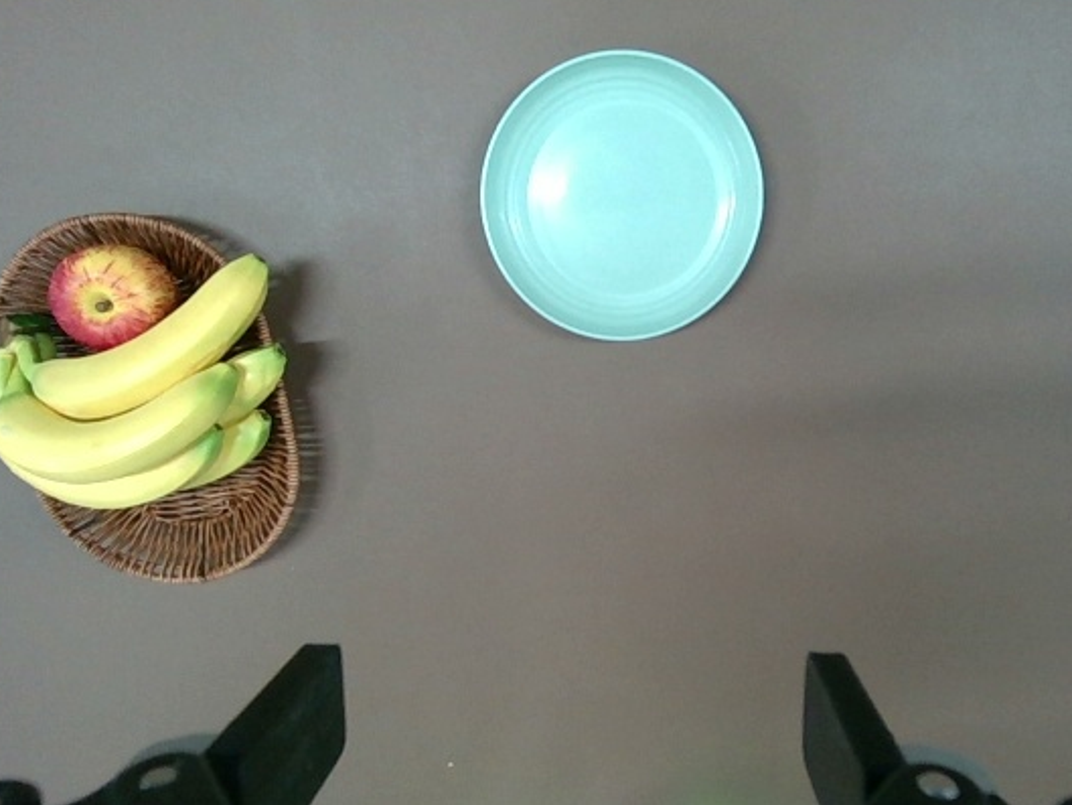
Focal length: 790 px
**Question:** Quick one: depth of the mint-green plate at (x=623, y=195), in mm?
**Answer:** About 572 millimetres.

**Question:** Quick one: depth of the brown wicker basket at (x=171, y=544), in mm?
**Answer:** About 607 millimetres.

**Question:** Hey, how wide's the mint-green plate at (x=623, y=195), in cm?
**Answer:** About 20.2 centimetres.

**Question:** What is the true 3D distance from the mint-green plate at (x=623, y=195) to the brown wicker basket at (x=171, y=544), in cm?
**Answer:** About 44.0 centimetres.

